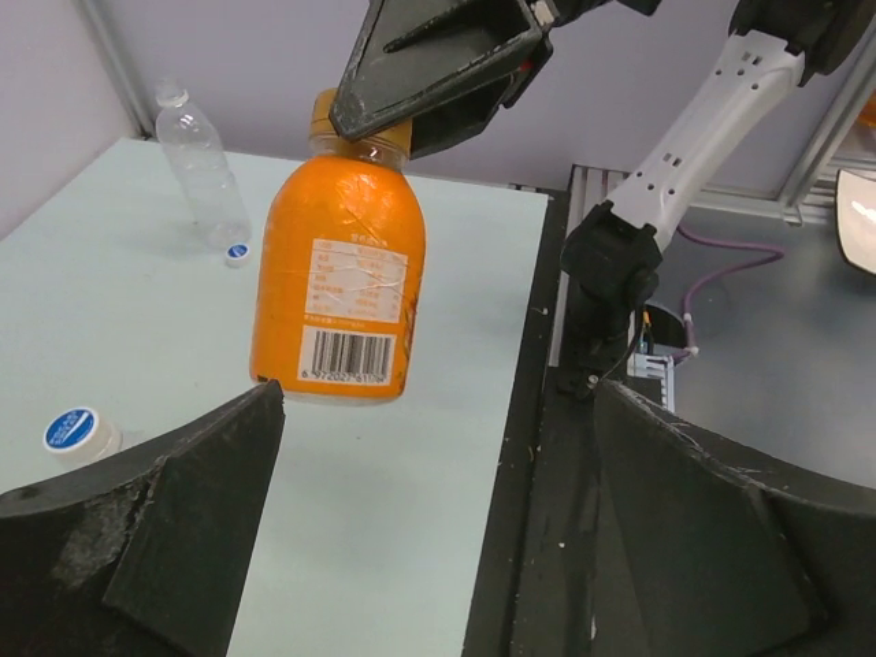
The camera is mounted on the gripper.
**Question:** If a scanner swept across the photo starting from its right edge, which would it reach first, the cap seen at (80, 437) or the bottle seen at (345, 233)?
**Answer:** the bottle

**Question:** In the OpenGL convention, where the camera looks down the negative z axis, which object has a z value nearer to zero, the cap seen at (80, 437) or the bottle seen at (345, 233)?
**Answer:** the bottle

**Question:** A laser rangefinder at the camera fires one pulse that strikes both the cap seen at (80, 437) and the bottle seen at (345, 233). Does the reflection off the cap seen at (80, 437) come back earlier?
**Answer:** no

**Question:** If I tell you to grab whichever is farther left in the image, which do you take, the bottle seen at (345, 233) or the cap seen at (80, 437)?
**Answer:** the cap

